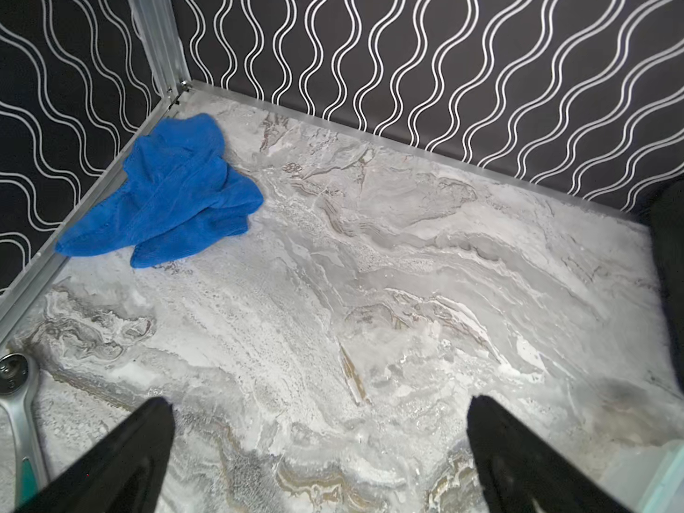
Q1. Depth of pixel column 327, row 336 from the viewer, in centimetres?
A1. 30.5 cm

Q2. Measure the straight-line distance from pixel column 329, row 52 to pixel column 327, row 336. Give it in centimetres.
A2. 33.6 cm

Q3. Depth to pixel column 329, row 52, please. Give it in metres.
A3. 0.399 m

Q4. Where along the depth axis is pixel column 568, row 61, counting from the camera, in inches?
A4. 14.0 in

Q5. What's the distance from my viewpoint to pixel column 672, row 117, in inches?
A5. 14.9 in

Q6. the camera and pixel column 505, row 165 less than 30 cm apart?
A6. no

